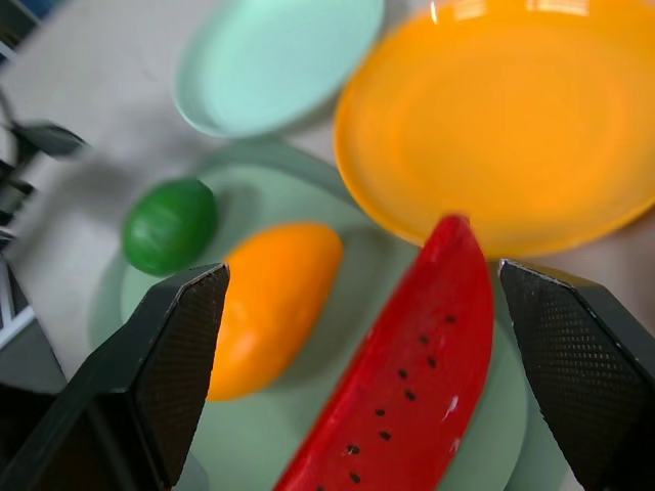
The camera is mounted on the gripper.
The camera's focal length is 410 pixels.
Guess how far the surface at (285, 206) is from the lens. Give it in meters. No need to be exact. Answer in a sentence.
Relative to the camera, the surface at (285, 206) sits at a depth of 0.27 m.
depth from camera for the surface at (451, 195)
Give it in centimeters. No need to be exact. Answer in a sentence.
The estimated depth of the surface at (451, 195) from the camera is 23 cm.
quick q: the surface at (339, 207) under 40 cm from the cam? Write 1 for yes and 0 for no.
1
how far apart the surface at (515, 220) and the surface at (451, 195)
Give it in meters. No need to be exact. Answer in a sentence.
Between the surface at (515, 220) and the surface at (451, 195), the distance is 0.04 m.
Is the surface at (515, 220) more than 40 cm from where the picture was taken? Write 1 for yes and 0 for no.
0
